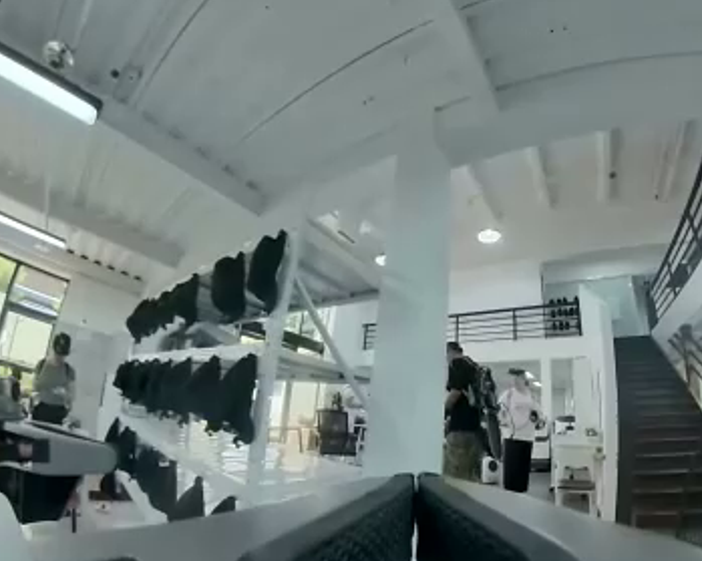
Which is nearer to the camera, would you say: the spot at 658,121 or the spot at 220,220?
The spot at 658,121
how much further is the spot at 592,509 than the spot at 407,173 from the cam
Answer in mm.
Approximately 273 millimeters
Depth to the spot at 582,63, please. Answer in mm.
Approximately 991 millimeters
